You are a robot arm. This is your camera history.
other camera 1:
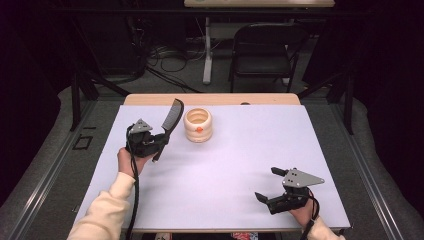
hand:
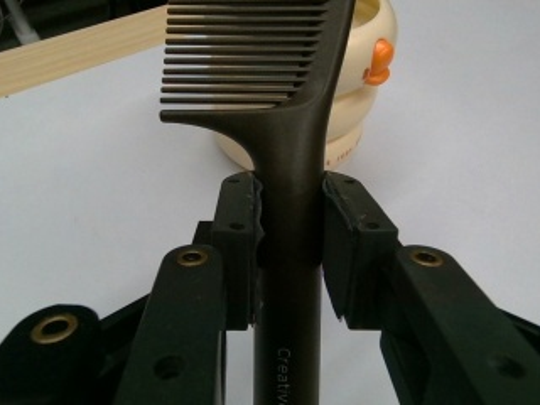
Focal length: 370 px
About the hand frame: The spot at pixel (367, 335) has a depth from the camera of 18.7 centimetres.
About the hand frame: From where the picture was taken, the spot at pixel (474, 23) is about 38.9 centimetres away.
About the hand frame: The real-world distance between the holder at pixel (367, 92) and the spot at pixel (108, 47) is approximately 27.3 centimetres.
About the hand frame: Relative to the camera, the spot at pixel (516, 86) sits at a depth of 32.7 centimetres.
